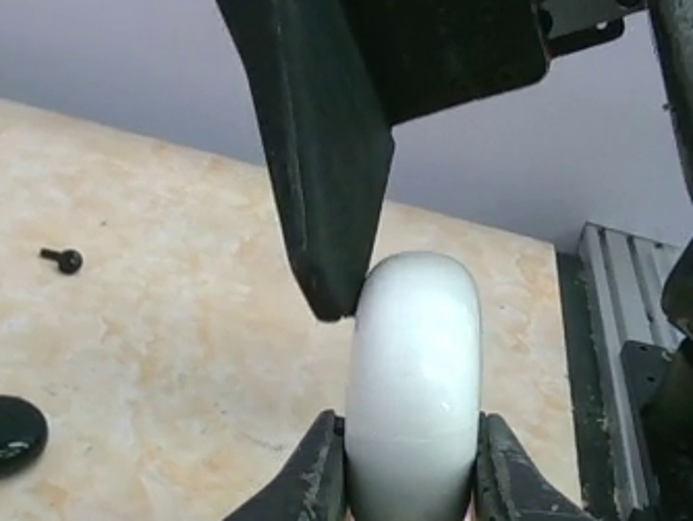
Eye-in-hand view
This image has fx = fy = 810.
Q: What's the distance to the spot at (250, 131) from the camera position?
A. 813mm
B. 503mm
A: A.
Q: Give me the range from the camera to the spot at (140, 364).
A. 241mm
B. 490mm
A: B.
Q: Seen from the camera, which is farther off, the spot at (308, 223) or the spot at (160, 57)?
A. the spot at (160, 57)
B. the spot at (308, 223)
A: A.
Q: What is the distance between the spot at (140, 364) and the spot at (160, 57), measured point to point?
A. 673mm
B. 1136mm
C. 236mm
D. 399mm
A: D.
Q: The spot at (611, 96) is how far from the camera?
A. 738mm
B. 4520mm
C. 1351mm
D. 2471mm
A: A.
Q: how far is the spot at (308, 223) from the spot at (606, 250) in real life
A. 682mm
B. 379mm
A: A.
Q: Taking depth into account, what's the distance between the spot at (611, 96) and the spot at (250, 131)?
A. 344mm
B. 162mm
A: A.
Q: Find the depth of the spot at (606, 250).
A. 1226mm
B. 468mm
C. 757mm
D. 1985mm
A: C.
